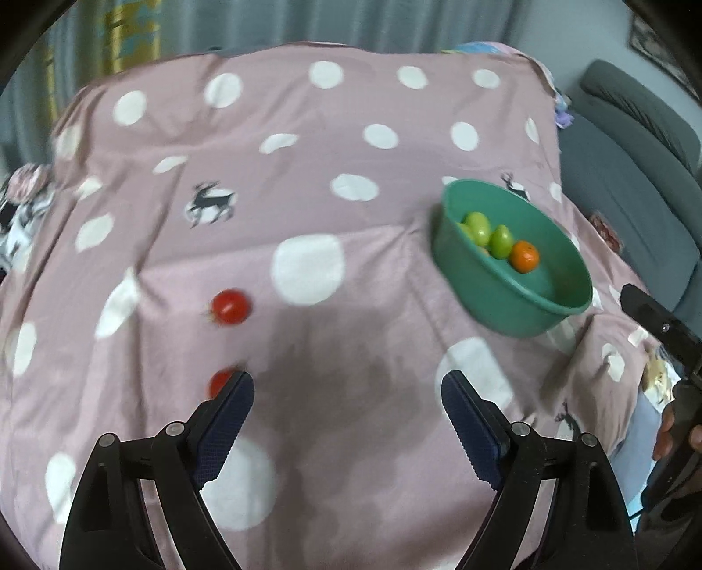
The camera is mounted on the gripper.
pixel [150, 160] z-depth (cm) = 35
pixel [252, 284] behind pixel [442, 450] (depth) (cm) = 6
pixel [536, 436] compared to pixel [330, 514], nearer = pixel [536, 436]
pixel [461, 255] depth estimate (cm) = 22
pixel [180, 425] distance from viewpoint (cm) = 7
